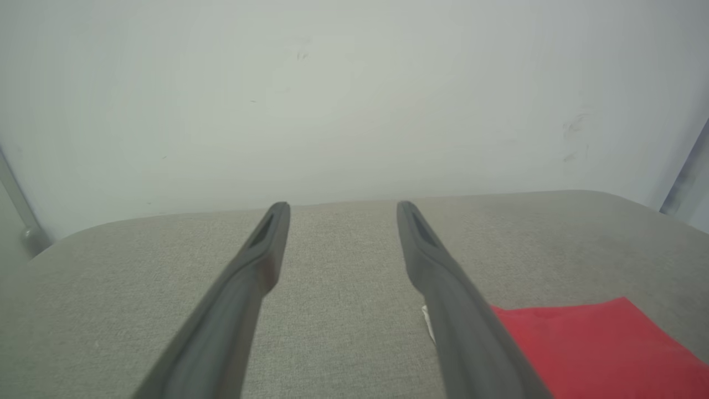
### How far from the camera would you say pixel (251, 292) is?
(1) 48 mm
(2) 31 mm
(3) 73 mm
(3)

### How far from the camera would you say the garment @ (587, 343) is?
(1) 444 mm
(2) 1594 mm
(3) 842 mm
(4) 235 mm
(4)

### How far from the camera would you say pixel (458, 104) is?
(1) 1387 mm
(2) 2975 mm
(3) 646 mm
(4) 301 mm
(3)

### How far from the camera would you say pixel (65, 304) is?
(1) 128 mm
(2) 267 mm
(2)

### How far from the camera would you say pixel (563, 317) is?
(1) 134 mm
(2) 260 mm
(2)

### How far from the camera would you say pixel (392, 120) is?
(1) 636 mm
(2) 1354 mm
(1)

### Compute the depth of pixel (564, 103) in camera coordinates.
(1) 2430 mm
(2) 1294 mm
(3) 4561 mm
(4) 690 mm
(4)

### How far does pixel (648, 298) lie from the point of view of this shot?
(1) 61 mm
(2) 283 mm
(3) 609 mm
(4) 131 mm
(2)

